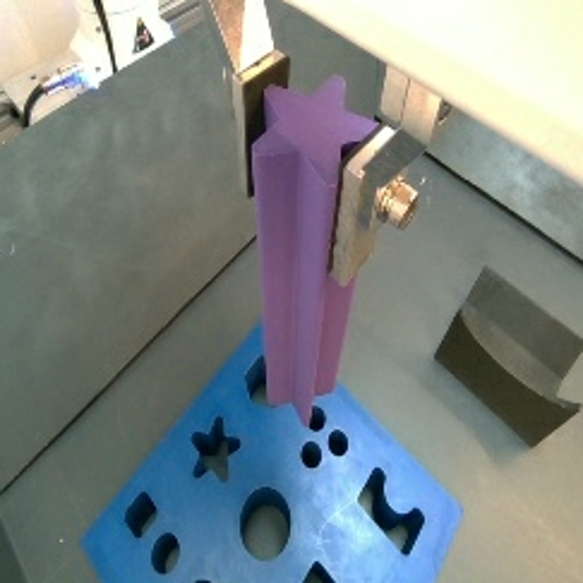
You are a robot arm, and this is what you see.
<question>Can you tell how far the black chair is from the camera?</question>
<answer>This photo doesn't show any black chair.</answer>
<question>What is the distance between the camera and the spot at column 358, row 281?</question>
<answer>48.8 centimeters</answer>
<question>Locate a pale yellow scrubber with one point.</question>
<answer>I can't spot any pale yellow scrubber.</answer>
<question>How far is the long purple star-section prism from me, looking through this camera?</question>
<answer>15.6 centimeters</answer>
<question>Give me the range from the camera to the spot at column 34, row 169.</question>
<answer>35.6 centimeters</answer>
